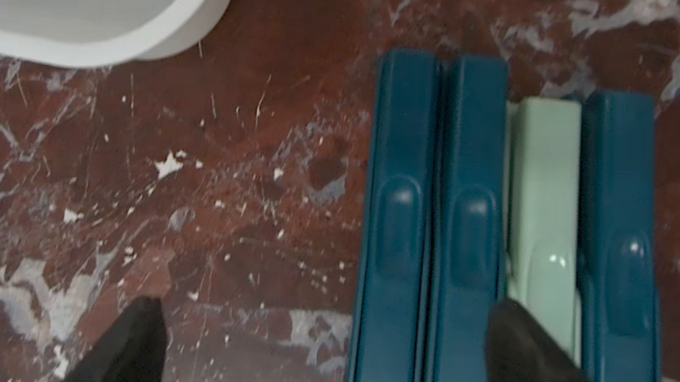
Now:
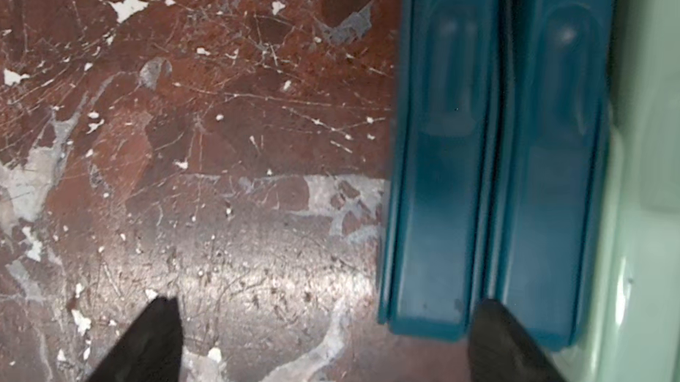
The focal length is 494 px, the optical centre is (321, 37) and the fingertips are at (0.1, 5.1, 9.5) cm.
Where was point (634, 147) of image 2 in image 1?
[521, 292]
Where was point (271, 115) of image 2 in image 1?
[267, 257]
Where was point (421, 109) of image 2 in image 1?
[377, 257]
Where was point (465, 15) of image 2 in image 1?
[406, 190]
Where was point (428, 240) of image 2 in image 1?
[380, 361]
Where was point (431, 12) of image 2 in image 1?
[384, 186]
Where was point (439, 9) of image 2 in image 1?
[389, 184]
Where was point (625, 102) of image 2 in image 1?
[516, 257]
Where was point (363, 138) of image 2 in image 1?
[336, 280]
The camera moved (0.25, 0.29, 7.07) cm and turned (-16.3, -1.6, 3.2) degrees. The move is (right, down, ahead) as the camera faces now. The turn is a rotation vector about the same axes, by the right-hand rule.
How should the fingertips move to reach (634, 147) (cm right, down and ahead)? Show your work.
Match in image 1: (521, 292)
Lens distortion: small
With the camera's turn undone = (521, 292) rotated by (16.3, 1.6, -3.2) degrees = (527, 124)
Disparity in x = 527 − 634 = -107 px
Pixels from centre = 527 − 321 = 206 px
Depth = (focal length × move right − pixels from centre × move ahead) / disparity = (494 × 0.25 − 206 × 7.07) / (-107) = (123.5 − 1456.42) / (-107) = -1332.92 / (-107) = 12.5 cm
Right of the camera ≈ 7.9 cm
Down from the camera ≈ 2.6 cm
Offset = (right, down, depth) − fingertips = (7.9, 2.6, 12.5) − (0.1, 5.1, 9.5) = (7.8, -2.5, 3.0) cm
Between the fingers? no
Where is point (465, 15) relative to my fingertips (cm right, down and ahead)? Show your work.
Match in image 1: (406, 190)
Lens distortion: small
With the camera's turn undone = (406, 190) rotated by (16.3, 1.6, -3.2) degrees = (421, 40)
Disparity in x = 421 − 465 = -44 px
Pixels from centre = 421 − 321 = 100 px
Depth = (focal length × move right − pixels from centre × move ahead) / disparity = (494 × 0.25 − 100 × 7.07) / (-44) = (123.5 − 707) / (-44) = -583.5 / (-44) = 13.3 cm
Right of the camera = (x − centre x) × depth / focal length = (465 − 321) × 13.3 / 494 = 3.9 cm
Down from the camera = (y − centre y) × depth / focal length = (15 − 37) × 13.3 / 494 = -0.6 cm
Offset = (right, down, depth) − fingertips = (3.9, -0.6, 13.3) − (0.1, 5.1, 9.5) = (3.8, -5.7, 3.8) cm
Between the fingers? no
